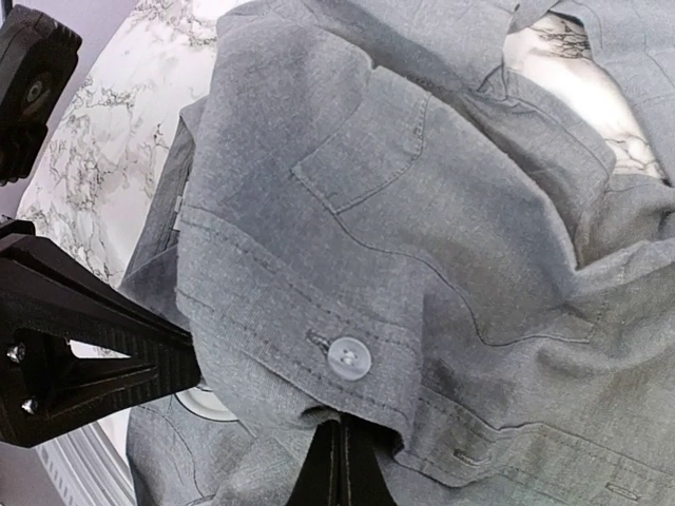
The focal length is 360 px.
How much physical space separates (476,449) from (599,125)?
0.160 metres

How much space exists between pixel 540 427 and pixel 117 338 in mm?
158

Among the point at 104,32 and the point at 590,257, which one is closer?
the point at 590,257

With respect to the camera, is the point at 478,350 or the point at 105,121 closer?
the point at 478,350

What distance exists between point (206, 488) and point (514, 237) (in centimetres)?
20.6

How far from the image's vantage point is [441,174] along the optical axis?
14.9cm

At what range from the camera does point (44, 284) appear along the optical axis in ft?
0.288

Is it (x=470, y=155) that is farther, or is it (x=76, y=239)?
(x=76, y=239)

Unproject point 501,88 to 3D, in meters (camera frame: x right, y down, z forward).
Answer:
(0.088, -0.083, 0.159)

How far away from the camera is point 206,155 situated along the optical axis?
0.116 meters

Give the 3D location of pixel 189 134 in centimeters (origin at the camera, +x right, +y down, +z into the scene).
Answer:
(-8.8, -7.3, 21.0)

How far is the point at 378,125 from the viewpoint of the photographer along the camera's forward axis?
5.97 inches

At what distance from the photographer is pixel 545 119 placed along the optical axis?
0.154 metres

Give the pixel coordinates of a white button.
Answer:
[348, 359]

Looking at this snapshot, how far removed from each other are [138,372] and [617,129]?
233 mm

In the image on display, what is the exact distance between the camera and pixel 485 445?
122 millimetres

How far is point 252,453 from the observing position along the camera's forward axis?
0.163 meters

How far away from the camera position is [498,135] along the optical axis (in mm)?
160
